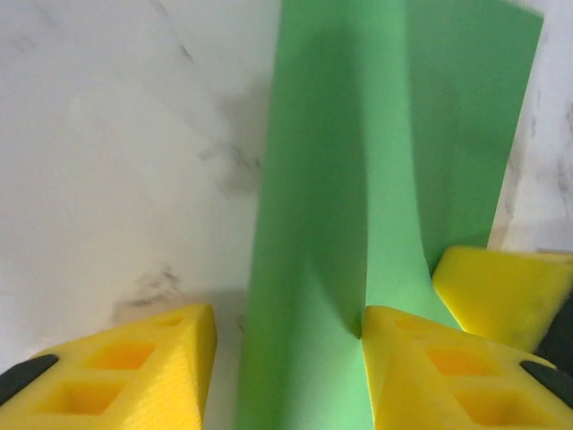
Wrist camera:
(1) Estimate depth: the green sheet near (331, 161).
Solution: ~9 centimetres
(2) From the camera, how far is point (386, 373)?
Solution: ~8 centimetres
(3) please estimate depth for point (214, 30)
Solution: ~8 centimetres
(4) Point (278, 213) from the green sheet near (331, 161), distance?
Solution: ~2 centimetres
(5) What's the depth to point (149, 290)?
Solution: ~9 centimetres
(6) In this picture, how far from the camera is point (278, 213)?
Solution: ~9 centimetres
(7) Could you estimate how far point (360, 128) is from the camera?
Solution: ~9 centimetres
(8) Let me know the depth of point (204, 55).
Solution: ~8 centimetres
